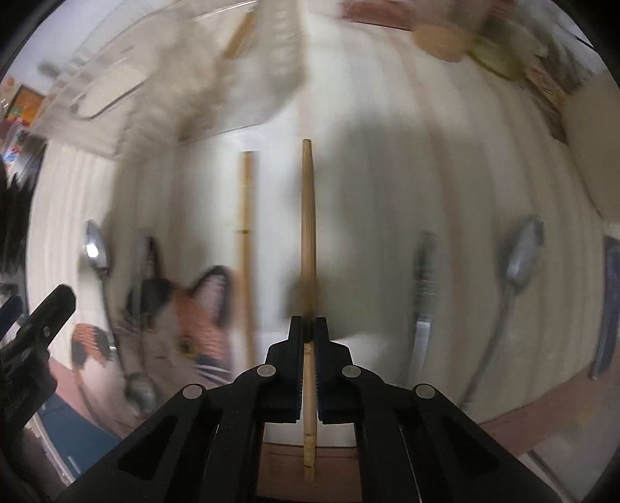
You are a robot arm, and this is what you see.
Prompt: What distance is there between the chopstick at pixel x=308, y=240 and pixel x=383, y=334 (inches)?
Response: 2.7 inches

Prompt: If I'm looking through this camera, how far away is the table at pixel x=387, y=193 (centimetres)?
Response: 12.8 centimetres

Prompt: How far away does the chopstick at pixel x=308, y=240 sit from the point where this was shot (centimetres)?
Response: 13.1 centimetres

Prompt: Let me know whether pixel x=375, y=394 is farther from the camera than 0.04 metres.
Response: yes

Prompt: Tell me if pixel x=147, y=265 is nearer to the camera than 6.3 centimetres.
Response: no

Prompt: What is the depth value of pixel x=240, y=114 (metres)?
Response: 0.142 metres

